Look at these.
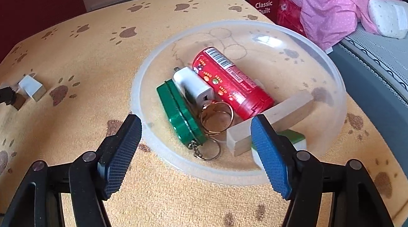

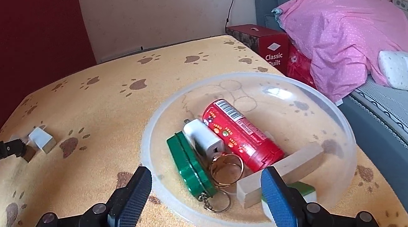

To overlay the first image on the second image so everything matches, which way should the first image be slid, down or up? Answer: down
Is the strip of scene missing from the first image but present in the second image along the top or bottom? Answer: top
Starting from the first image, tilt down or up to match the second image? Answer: up
